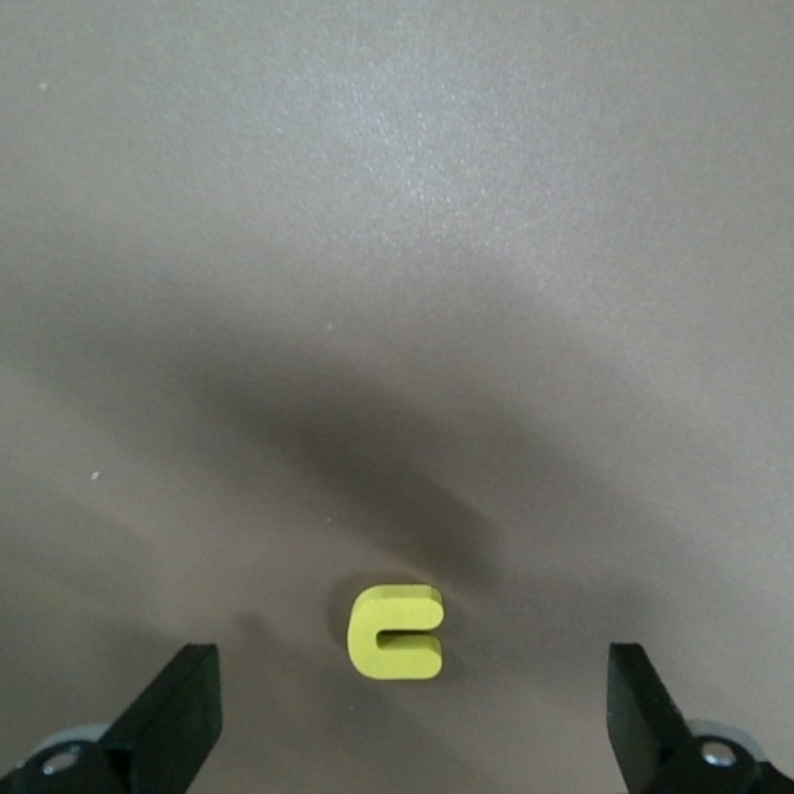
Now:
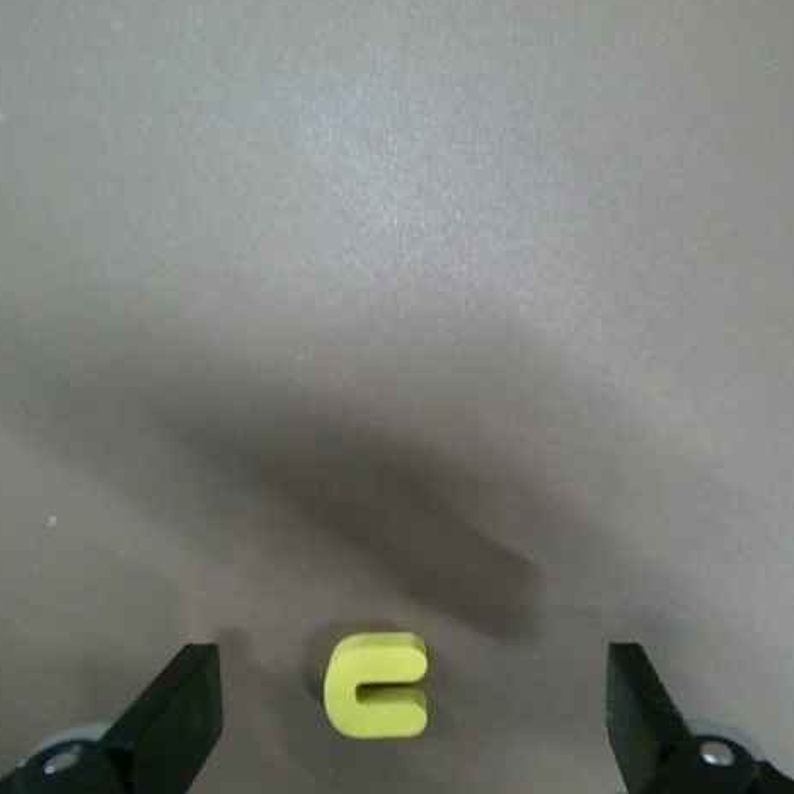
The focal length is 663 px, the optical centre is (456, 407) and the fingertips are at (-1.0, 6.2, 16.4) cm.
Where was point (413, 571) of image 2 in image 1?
[431, 528]
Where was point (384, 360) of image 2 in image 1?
[408, 330]
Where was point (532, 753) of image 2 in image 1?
[539, 695]
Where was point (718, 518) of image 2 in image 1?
[718, 485]
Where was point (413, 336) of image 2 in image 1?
[436, 308]
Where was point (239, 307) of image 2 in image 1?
[271, 277]
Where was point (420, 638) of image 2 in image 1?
[436, 590]
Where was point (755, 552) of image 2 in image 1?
[751, 518]
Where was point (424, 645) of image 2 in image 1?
[440, 597]
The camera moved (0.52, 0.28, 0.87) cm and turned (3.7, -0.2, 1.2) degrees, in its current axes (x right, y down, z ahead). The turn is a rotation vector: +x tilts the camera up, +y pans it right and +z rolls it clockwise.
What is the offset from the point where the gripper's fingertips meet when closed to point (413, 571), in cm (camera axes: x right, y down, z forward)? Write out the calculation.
Match in image 1: (431, 528)
Lens distortion: small
Corrected for the turn = (431, 528) rotated by (-3.7, 0.2, -1.2) degrees = (436, 573)
Shift in x = 436 − 413 = 23 px
Pixels from centre = 436 − 456 = -20 px
Depth = (focal length × move right − pixels from centre × move ahead) ÷ shift = (663 × 0.52 − (-20) × 0.87) ÷ 23 = (344.76 − (-17.4)) ÷ 23 = 362.16 ÷ 23 = 15.7 cm
Right of the camera = (x − centre x) × depth ÷ focal length = (413 − 456) × 15.7 ÷ 663 = -1.0 cm
Down from the camera = (y − centre y) × depth ÷ focal length = (571 − 407) × 15.7 ÷ 663 = 3.9 cm
From the fingertips = (right, down, depth) − fingertips = (-1.0, 3.9, 15.7) − (-1.0, 6.2, 16.4) = (0.0, -2.3, -0.7) cm
If I closed now, would that point be between the fingertips? no
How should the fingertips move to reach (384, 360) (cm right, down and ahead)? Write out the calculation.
Match in image 1: (408, 330)
Lens distortion: small
Corrected for the turn = (408, 330) rotated by (-3.7, 0.2, -1.2) degrees = (409, 374)
Shift in x = 409 − 384 = 25 px
Pixels from centre = 409 − 456 = -47 px
Depth = (focal length × move right − pixels from centre × move ahead) ÷ shift = (663 × 0.52 − (-47) × 0.87) ÷ 25 = (344.76 − (-40.89)) ÷ 25 = 385.65 ÷ 25 = 15.4 cm
Right of the camera = (x − centre x) × depth ÷ focal length = (384 − 456) × 15.4 ÷ 663 = -1.7 cm
Down from the camera = (y − centre y) × depth ÷ focal length = (360 − 407) × 15.4 ÷ 663 = -1.1 cm
From the fingertips = (right, down, depth) − fingertips = (-1.7, -1.1, 15.4) − (-1.0, 6.2, 16.4) = (-0.7, -7.3, -1.0) cm
If I closed now, would that point be between the fingertips? no
